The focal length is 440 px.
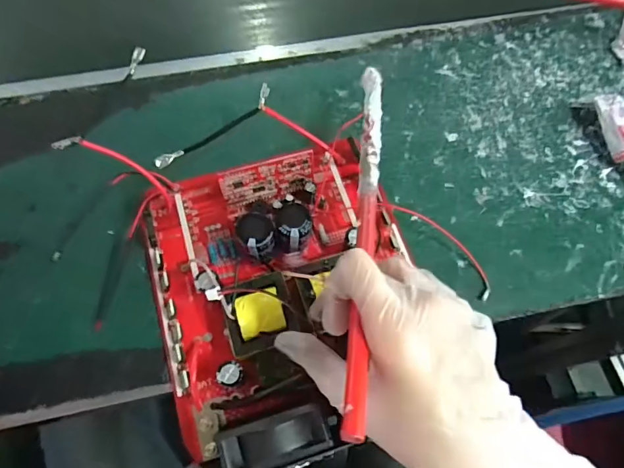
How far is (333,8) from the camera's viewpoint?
3.104 ft

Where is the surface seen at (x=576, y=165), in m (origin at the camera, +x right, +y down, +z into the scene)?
(0.217, -0.057, 0.359)

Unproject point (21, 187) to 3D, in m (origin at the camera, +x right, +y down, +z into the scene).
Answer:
(-0.225, -0.036, 0.338)

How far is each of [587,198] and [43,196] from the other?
1.404ft

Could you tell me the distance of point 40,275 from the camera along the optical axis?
1.026 ft

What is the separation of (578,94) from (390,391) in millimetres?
335

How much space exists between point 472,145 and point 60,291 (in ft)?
1.103

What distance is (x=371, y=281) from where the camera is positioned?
194mm

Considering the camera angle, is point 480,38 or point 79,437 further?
point 79,437

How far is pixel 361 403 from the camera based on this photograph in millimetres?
178

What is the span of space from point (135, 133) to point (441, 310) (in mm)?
276

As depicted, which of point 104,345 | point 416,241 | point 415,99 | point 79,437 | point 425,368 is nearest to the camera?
point 425,368

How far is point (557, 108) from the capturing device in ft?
1.231

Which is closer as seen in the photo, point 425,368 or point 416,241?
point 425,368

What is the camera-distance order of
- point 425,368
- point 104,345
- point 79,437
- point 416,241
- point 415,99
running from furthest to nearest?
point 79,437 > point 415,99 > point 416,241 > point 104,345 > point 425,368

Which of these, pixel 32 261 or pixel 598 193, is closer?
pixel 32 261

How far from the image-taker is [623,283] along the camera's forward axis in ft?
1.061

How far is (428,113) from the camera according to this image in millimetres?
373

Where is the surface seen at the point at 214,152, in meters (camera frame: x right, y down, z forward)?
(-0.078, -0.064, 0.346)

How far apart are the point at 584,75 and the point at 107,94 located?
16.34 inches

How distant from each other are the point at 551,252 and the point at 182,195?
0.287 metres

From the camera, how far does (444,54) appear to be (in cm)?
39.3

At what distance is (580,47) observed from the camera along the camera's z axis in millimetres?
397
